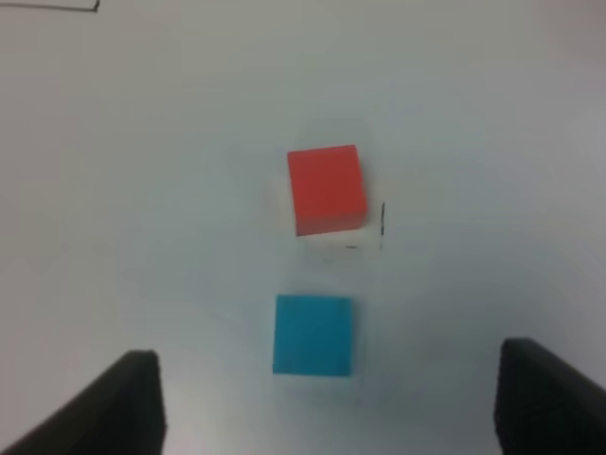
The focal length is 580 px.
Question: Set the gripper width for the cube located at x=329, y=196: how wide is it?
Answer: 1.5 inches

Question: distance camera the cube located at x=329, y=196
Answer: 12.4 inches

